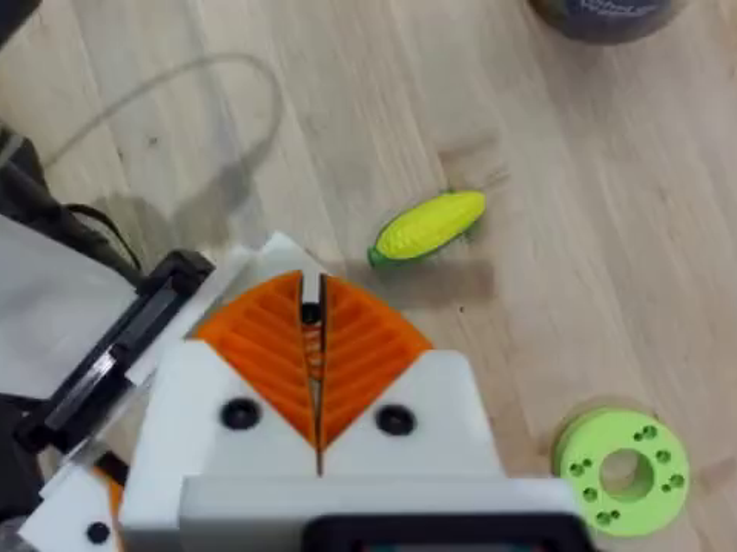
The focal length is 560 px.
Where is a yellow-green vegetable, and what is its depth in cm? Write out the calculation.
Pixel: (427, 227)
Opposite edges: (369, 257), (484, 199)
Apparent size = sqrt((484 - 369)^2 + (257 - 199)^2) = 129 px
Real size ≈ 9.1 cm
Depth = focal length * real size / apparent size = 560 * 9.1 / 129 = 39.5 cm
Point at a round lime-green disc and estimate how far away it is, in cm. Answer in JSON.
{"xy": [628, 512], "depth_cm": 39.2}
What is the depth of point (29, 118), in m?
0.428
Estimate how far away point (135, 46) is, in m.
0.426
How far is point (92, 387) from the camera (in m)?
0.227
